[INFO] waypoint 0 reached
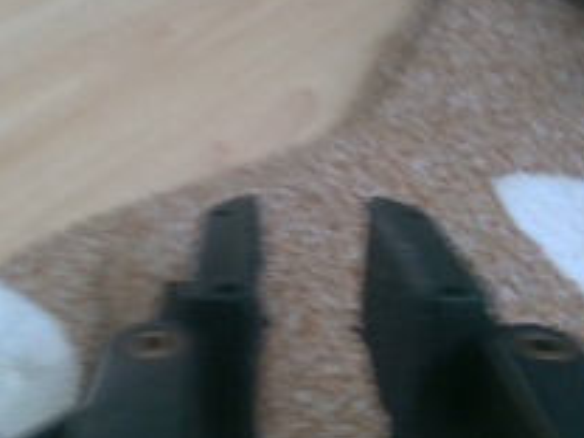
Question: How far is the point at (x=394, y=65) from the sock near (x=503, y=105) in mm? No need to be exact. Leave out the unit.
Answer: 46

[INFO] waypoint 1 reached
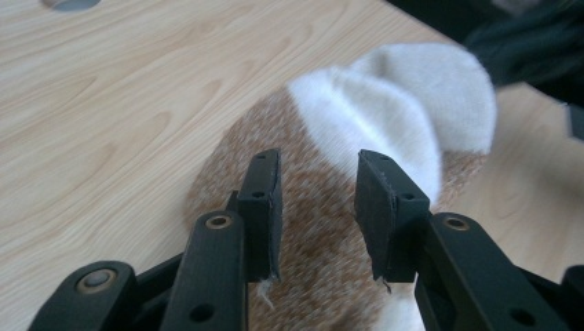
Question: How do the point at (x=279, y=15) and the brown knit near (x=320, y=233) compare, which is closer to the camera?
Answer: brown knit near (x=320, y=233)

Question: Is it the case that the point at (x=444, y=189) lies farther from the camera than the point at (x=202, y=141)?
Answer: No.

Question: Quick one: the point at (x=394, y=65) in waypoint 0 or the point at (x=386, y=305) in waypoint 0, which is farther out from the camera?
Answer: point at (x=394, y=65) in waypoint 0

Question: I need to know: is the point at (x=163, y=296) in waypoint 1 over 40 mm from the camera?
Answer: Yes.

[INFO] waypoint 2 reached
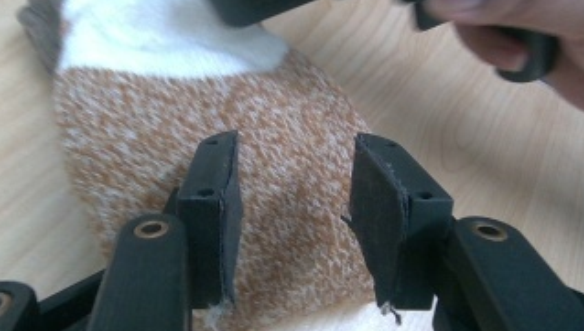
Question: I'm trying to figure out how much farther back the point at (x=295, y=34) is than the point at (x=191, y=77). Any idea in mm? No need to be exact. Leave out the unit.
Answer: 114

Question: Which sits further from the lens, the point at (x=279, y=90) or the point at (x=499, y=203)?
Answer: point at (x=499, y=203)

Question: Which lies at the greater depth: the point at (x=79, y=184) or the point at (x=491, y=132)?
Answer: point at (x=491, y=132)

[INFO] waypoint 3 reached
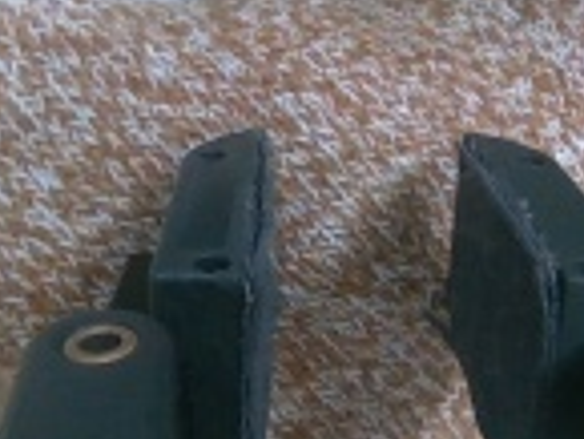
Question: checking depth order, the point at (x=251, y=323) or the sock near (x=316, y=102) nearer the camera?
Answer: point at (x=251, y=323)

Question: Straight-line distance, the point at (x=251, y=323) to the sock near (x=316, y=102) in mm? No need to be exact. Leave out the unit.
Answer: 46

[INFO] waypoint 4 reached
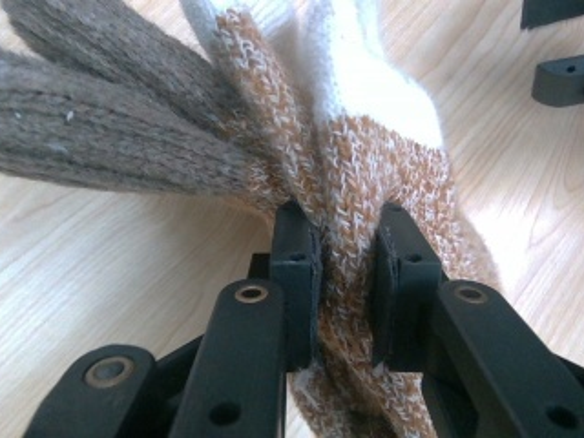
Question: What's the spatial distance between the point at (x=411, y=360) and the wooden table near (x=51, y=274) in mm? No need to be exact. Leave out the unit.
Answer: 186

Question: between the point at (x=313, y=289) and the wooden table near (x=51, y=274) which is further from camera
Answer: wooden table near (x=51, y=274)

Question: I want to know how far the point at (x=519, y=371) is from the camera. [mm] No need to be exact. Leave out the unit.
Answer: 53

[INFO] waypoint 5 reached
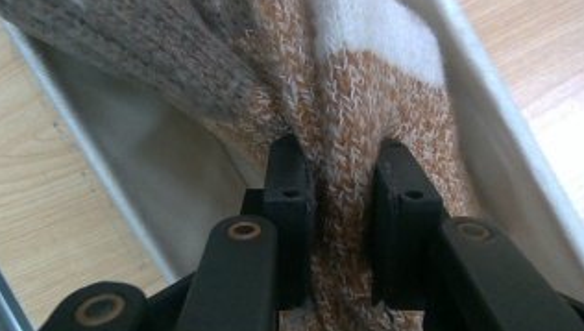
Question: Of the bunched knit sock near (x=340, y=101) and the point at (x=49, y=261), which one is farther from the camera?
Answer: point at (x=49, y=261)

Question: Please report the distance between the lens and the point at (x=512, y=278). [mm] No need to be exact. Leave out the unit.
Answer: 60

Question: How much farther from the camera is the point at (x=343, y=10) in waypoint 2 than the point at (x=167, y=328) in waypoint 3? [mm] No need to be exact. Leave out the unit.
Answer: 201

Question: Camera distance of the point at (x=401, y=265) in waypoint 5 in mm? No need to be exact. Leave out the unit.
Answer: 79

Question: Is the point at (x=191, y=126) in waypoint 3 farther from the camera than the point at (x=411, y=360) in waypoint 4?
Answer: Yes.

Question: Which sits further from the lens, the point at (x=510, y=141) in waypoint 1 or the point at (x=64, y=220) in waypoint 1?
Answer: point at (x=510, y=141) in waypoint 1

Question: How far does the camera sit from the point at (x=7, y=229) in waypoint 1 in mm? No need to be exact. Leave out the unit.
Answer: 162

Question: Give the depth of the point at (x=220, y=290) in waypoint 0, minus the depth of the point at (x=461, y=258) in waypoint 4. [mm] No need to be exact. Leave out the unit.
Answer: -41

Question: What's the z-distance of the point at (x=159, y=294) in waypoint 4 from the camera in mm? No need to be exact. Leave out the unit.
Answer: 203

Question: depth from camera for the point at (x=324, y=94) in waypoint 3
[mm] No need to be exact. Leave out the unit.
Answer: 113

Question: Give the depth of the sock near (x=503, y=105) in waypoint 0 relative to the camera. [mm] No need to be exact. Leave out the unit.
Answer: 219

